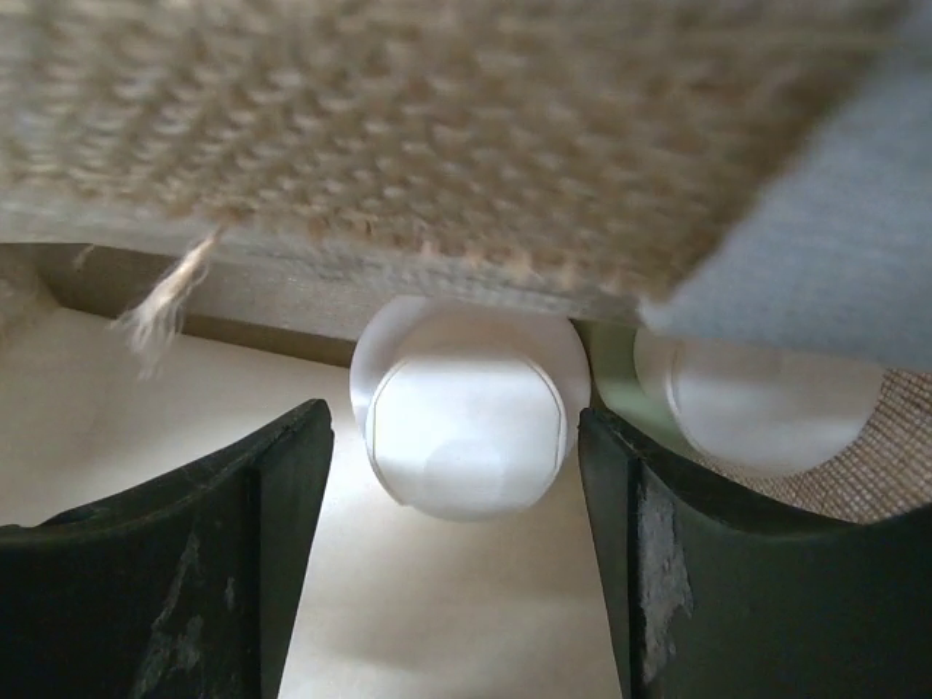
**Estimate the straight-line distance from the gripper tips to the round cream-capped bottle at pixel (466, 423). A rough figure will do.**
2 cm

